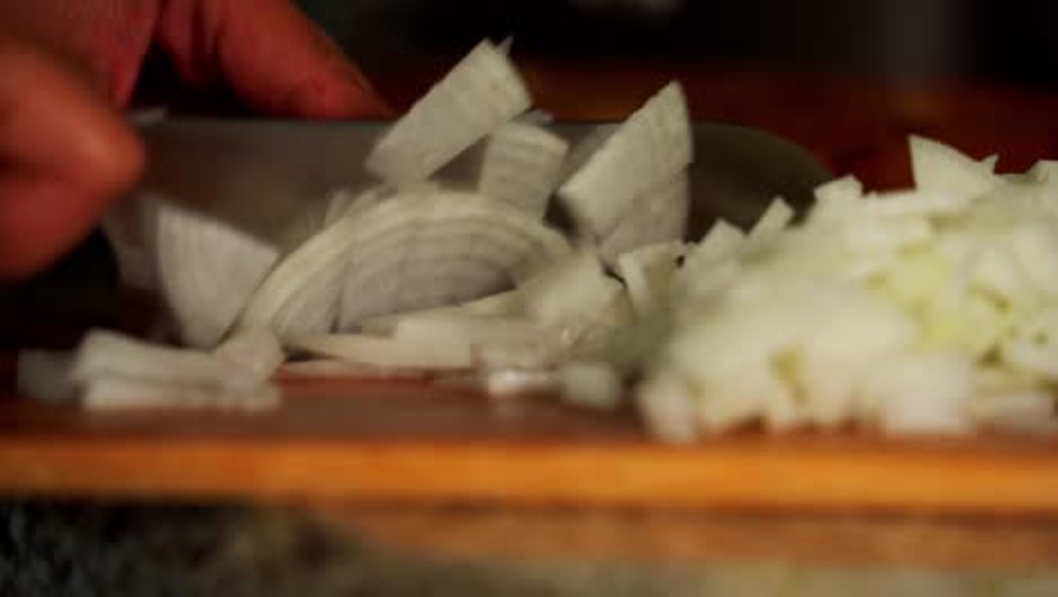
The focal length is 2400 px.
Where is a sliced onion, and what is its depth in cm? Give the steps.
Location: (387, 351)
Edges: (290, 342), (473, 360)
Size in pixels = √((473 - 290)² + (360 - 342)²) = 184 px
Actual size ≈ 4.4 cm
Distance from the camera = focal length · actual size / size in pixels = 2400 · 4.4 / 184 = 57.4 cm
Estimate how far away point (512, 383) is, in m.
0.552
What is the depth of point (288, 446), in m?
0.494
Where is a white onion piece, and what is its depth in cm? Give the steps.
Location: (444, 245)
Edges: (344, 274), (554, 231)
Size in pixels = √((554 - 344)² + (274 - 231)²) = 214 px
Actual size ≈ 5.4 cm
Distance from the camera = focal length · actual size / size in pixels = 2400 · 5.4 / 214 = 60.6 cm
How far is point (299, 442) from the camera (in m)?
0.496
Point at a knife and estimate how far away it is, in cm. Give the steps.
Location: (337, 159)
Edges: (148, 166), (826, 172)
Size in pixels = √((826 - 148)² + (172 - 166)²) = 678 px
Actual size ≈ 17.6 cm
Distance from the camera = focal length · actual size / size in pixels = 2400 · 17.6 / 678 = 62.3 cm
